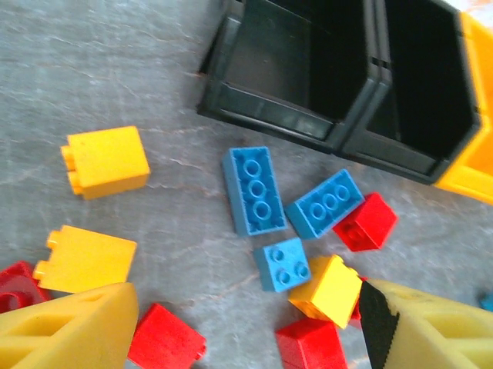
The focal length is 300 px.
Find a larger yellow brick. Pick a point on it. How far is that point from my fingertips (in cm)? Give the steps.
Where the fingertips would meet: at (246, 297), depth: about 9.4 cm
Larger yellow brick: at (105, 161), depth: about 17.5 cm
Ahead = object depth - fingertip depth = 17.5 - 9.4 = 8.1 cm
Right of the fingertips: about -8.1 cm
Down from the fingertips: about -4.9 cm
Total distance = sqrt(ahead^2 + right^2 + down^2) = sqrt(8.1^2 + (-8.1)^2 + (-4.9)^2) = 12.5 cm
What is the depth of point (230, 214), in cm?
23.1
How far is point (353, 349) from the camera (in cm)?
24.1
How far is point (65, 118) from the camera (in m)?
0.202
